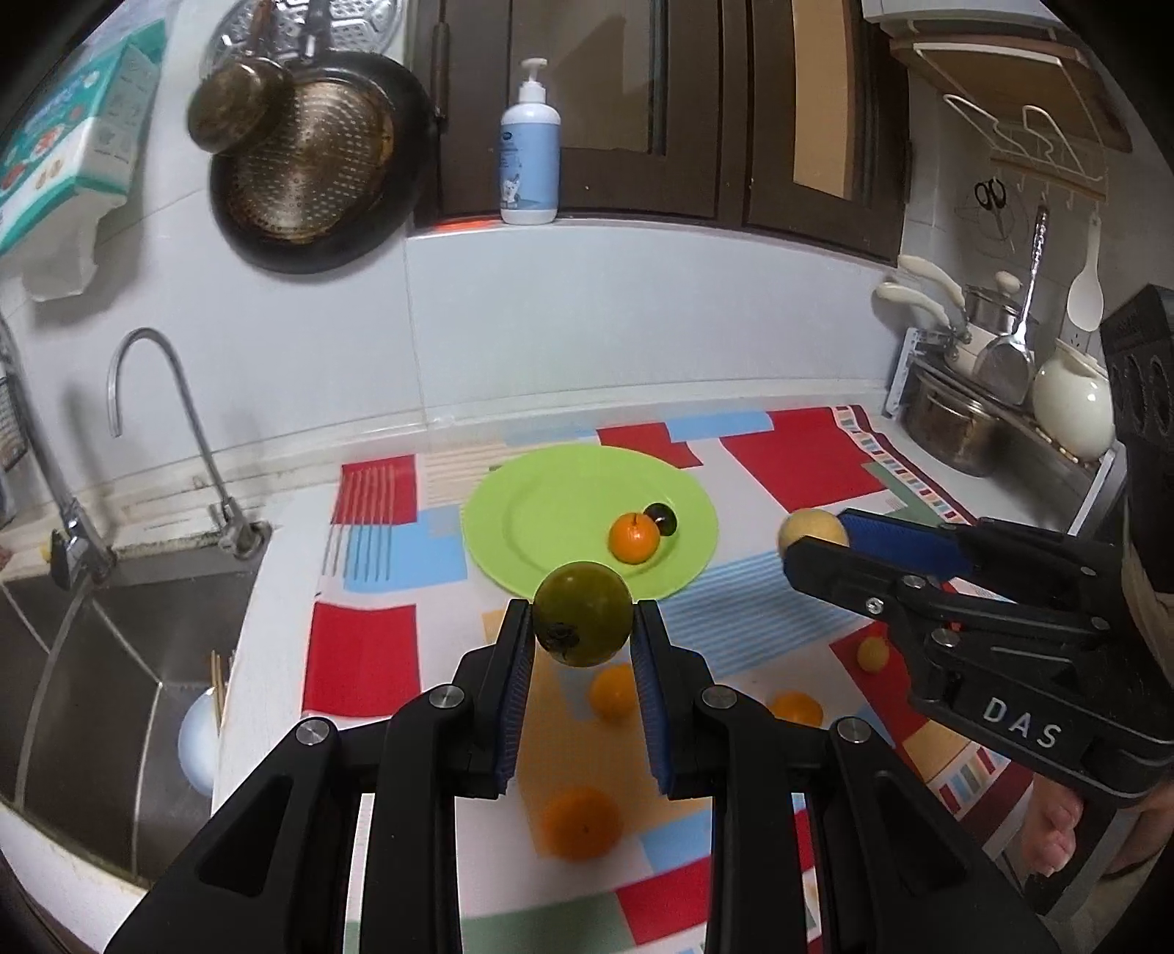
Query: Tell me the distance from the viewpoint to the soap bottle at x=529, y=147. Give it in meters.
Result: 0.330 m
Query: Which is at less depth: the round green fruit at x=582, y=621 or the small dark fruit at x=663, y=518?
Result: The round green fruit
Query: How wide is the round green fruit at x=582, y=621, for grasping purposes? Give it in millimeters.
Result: 26 mm
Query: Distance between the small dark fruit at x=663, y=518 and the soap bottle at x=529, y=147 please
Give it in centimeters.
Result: 37.1 cm
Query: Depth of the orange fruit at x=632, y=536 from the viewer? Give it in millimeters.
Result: 344 mm
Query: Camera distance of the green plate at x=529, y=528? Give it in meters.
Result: 0.389 m
